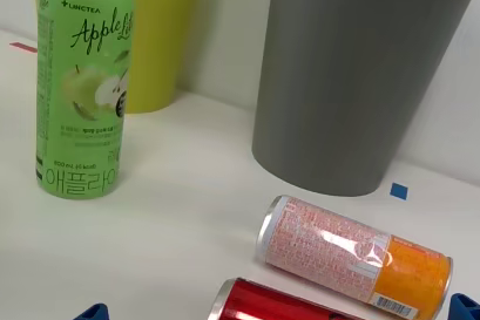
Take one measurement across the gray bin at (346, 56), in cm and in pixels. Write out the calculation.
Physical size ≈ 16.4 cm
Edge pixels: (265, 47), (422, 95)
Size in the image = √((422 - 265)² + (95 - 47)²) = 164 px
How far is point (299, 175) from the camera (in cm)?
47.4
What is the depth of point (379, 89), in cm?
42.2
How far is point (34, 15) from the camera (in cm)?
69.1
